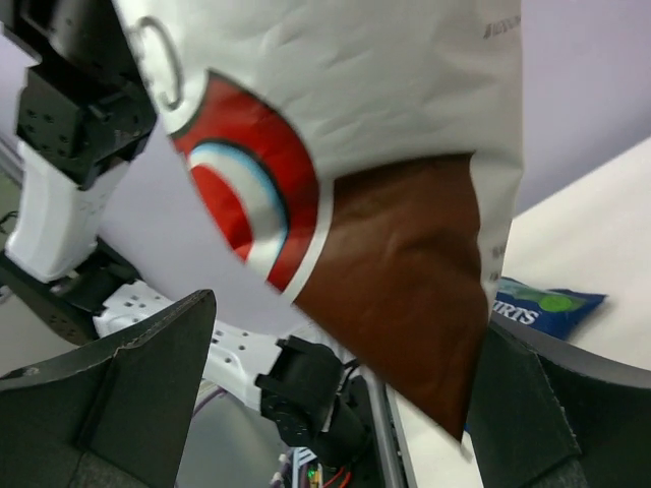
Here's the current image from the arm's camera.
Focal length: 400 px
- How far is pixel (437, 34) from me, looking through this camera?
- 0.074 m
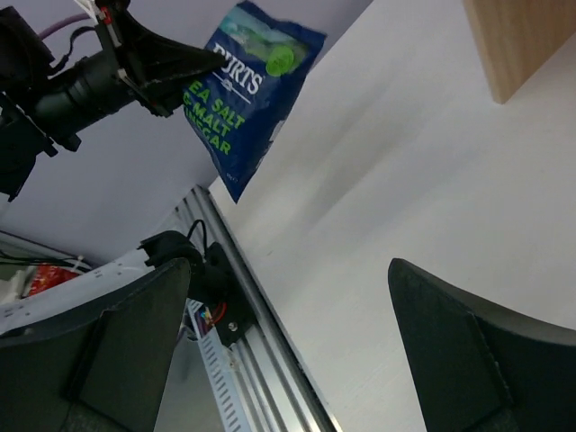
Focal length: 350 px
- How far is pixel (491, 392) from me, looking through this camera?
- 0.074 m
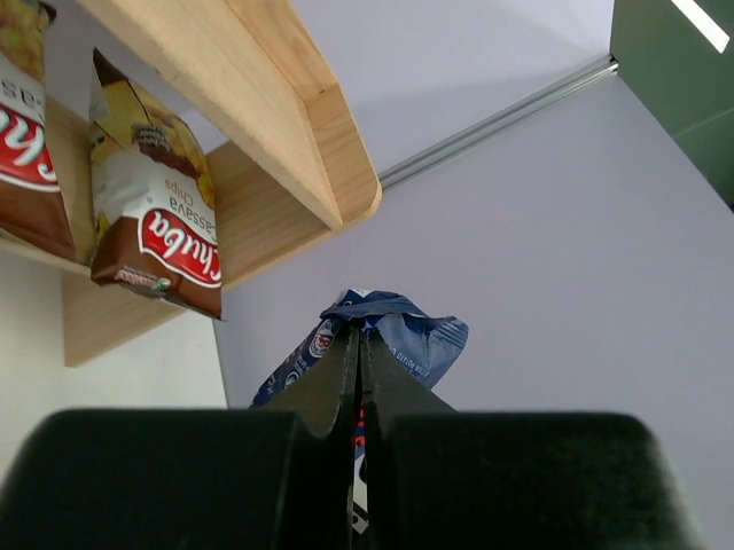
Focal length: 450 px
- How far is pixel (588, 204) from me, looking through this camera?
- 0.819 m
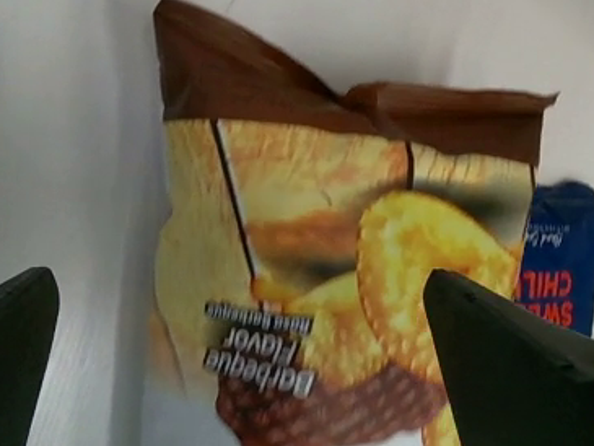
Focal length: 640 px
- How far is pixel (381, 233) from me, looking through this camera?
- 0.210 m
